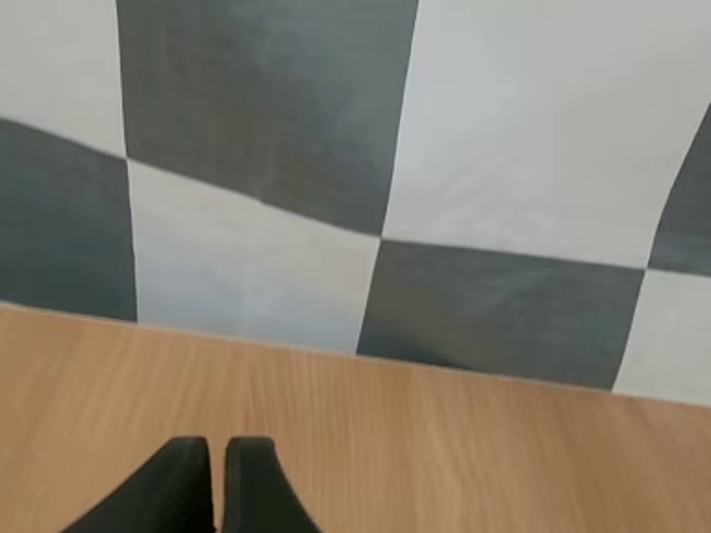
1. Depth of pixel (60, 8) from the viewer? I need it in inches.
14.6 in.
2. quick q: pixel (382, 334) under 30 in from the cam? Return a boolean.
True
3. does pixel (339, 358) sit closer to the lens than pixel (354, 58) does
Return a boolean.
False
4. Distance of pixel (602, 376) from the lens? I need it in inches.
17.4 in.
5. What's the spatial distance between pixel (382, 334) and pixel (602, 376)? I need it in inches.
5.3 in.
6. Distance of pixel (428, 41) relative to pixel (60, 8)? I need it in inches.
7.6 in.
